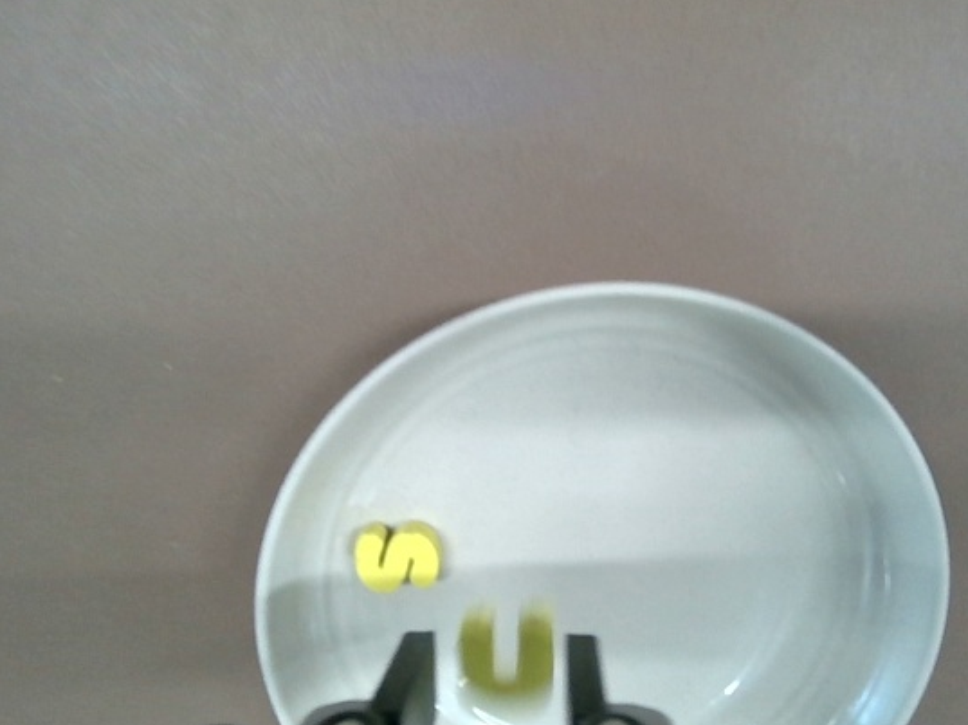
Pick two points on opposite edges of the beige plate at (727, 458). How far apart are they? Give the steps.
Physical size: about 19.3 cm
Edges: (254, 626), (937, 496)
Apparent size = sqrt((937 - 254)^2 + (626 - 496)^2) = 695 px
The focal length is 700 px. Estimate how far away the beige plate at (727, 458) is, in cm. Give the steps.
Depth = focal length * physical size / apparent size = 700 * 19.3 / 695 = 19.4 cm
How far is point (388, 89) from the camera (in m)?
0.181
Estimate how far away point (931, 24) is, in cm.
18.4
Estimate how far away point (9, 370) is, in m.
0.194
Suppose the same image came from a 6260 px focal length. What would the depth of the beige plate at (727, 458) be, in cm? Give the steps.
Depth = focal length * physical size / apparent size = 6260 * 19.3 / 695 = 173.8 cm
